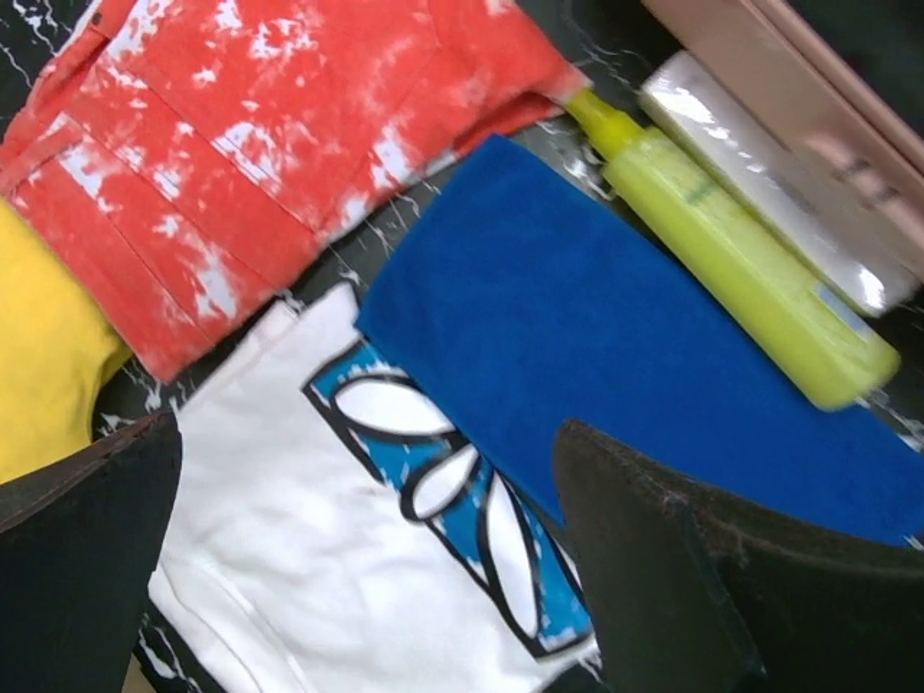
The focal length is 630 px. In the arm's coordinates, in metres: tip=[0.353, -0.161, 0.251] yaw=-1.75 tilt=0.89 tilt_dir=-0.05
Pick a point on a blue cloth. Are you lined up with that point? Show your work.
Blue cloth: pixel (549, 325)
Where the gripper would land if it went straight down: (427, 386)
Error right in the picture: about 0.068 m
Error up in the picture: about 0.034 m
Picture right, in the arm's axes = (cos(yaw), sin(yaw)) = (cos(-1.75), sin(-1.75)) = (-0.178, -0.984)
Picture up, in the arm's axes = (-sin(yaw), cos(yaw)) = (0.984, -0.178)
Move = error right * picture right + error up * picture up = 0.068 * (-0.178, -0.984) + 0.034 * (0.984, -0.178) = (0.021, -0.073) m
New position = tip + move = (0.353, -0.161) + (0.021, -0.073) = (0.374, -0.234) m
Distance to move = sqrt(0.021^2 + (-0.073)^2) = 0.076 m
Lined up (within 0.02 m)? 0.076 >= 0.02, so no
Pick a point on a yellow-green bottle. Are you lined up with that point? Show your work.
Yellow-green bottle: pixel (812, 335)
Where the gripper would land if it went straight down: (427, 386)
Error right in the picture: about 0.192 m
Error up in the picture: about 0.027 m
Picture right, in the arm's axes = (cos(yaw), sin(yaw)) = (cos(-1.75), sin(-1.75)) = (-0.178, -0.984)
Picture up, in the arm's axes = (-sin(yaw), cos(yaw)) = (0.984, -0.178)
Move = error right * picture right + error up * picture up = 0.192 * (-0.178, -0.984) + 0.027 * (0.984, -0.178) = (-0.008, -0.194) m
New position = tip + move = (0.353, -0.161) + (-0.008, -0.194) = (0.345, -0.355) m
Distance to move = sqrt((-0.008)^2 + (-0.194)^2) = 0.194 m
Lined up (within 0.02 m)? 0.194 >= 0.02, so no
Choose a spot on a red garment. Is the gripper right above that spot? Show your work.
Red garment: pixel (230, 121)
Where the gripper would land if it went straight down: (427, 386)
Error right in the picture: about -0.116 m
Error up in the picture: about 0.155 m
Picture right, in the arm's axes = (cos(yaw), sin(yaw)) = (cos(-1.75), sin(-1.75)) = (-0.178, -0.984)
Picture up, in the arm's axes = (-sin(yaw), cos(yaw)) = (0.984, -0.178)
Move = error right * picture right + error up * picture up = -0.116 * (-0.178, -0.984) + 0.155 * (0.984, -0.178) = (0.173, 0.087) m
New position = tip + move = (0.353, -0.161) + (0.173, 0.087) = (0.526, -0.074) m
Distance to move = sqrt(0.173^2 + 0.087^2) = 0.194 m
Lined up (within 0.02 m)? 0.194 >= 0.02, so no
